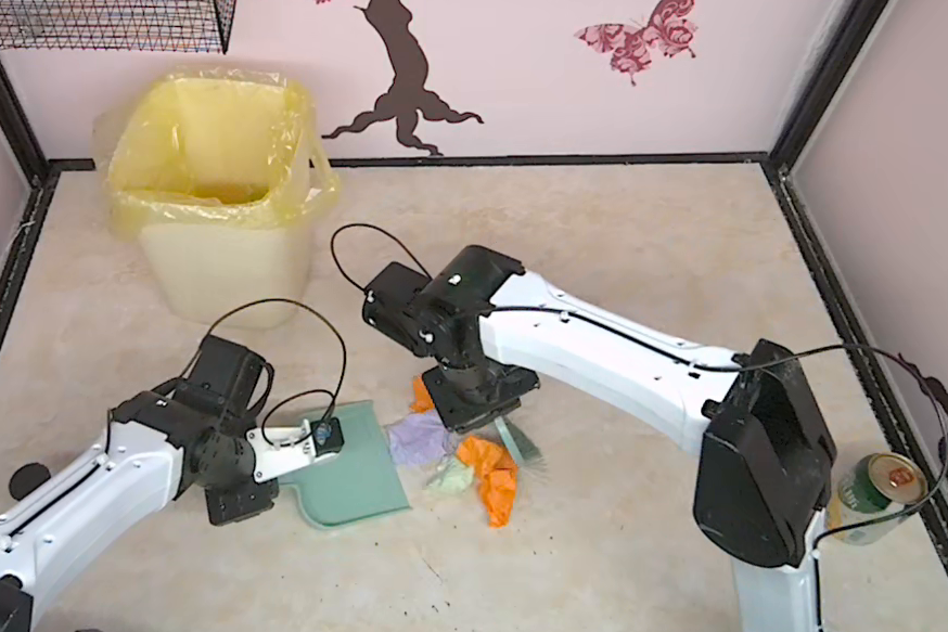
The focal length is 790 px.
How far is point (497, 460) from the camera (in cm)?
87.1
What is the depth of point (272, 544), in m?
0.87
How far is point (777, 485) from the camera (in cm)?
49.6
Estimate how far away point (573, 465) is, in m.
0.93
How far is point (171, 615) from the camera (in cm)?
82.4
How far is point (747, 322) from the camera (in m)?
1.05
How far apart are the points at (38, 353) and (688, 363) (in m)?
0.82
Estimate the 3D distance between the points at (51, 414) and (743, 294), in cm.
92.0
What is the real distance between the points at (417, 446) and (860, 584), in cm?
49.5
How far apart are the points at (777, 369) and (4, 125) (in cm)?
106.5
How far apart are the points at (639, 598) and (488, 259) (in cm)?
45.5
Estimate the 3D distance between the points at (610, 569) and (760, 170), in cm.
69.0
